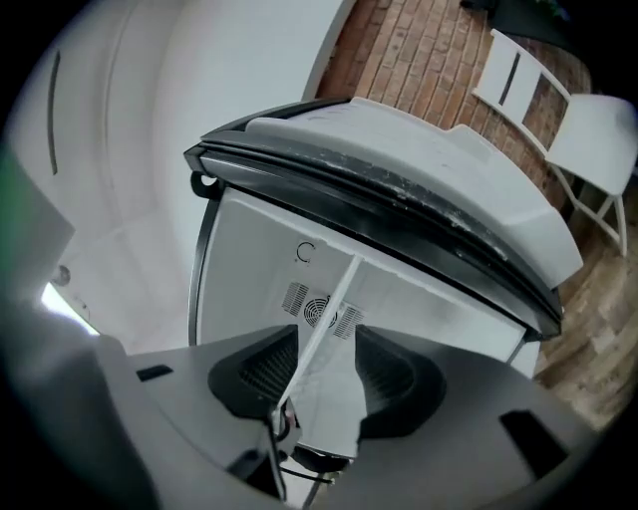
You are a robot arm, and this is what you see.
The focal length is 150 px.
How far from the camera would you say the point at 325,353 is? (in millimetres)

355 millimetres

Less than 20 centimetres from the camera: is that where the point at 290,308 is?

Nope

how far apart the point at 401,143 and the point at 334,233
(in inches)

5.7 inches

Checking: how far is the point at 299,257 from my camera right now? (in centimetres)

33.8 centimetres

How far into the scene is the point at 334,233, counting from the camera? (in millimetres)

117 millimetres

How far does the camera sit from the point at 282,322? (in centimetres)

36.8 centimetres

